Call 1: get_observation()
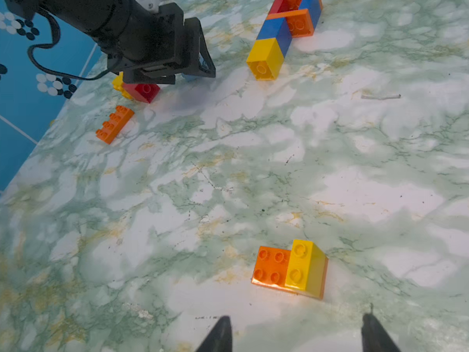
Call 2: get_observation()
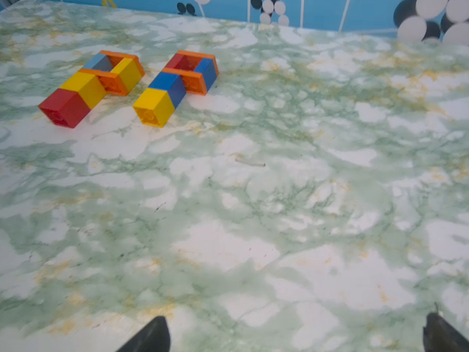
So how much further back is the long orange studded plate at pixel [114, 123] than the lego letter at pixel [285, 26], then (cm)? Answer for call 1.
11.8 cm

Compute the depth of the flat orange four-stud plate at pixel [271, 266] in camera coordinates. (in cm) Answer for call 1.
20.9 cm

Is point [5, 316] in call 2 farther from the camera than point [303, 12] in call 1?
no

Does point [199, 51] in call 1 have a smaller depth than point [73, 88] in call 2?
yes

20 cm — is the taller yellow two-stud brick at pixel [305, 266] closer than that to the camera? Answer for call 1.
yes

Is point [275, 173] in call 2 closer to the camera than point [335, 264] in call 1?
no

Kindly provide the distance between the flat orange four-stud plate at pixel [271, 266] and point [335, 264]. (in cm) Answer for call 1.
5.4 cm

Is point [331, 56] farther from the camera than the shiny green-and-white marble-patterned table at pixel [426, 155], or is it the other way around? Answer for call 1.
point [331, 56]

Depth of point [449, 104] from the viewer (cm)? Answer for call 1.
21.6 cm

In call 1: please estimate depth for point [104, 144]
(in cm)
48.2 cm

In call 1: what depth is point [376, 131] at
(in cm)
24.2 cm

